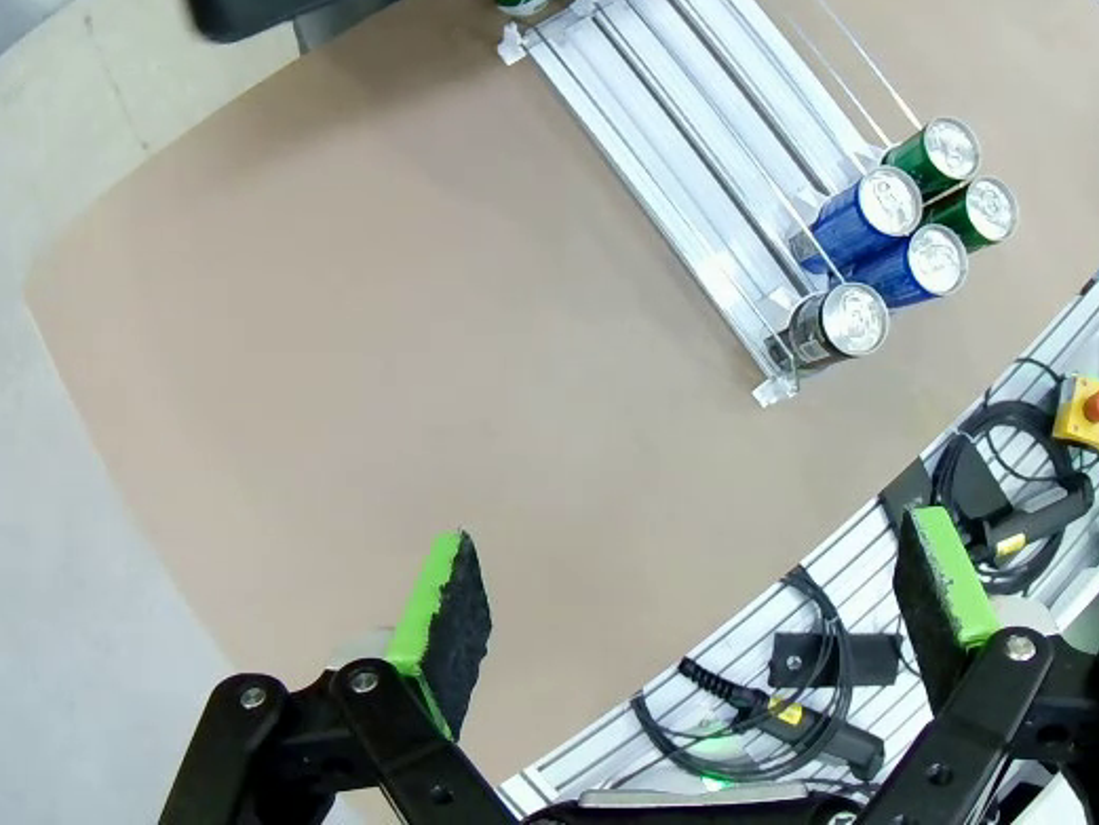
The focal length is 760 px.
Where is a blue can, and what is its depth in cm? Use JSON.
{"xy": [916, 271], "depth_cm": 51.3}
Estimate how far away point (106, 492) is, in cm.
126.5
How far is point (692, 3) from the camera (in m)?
0.660
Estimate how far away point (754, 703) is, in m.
0.711
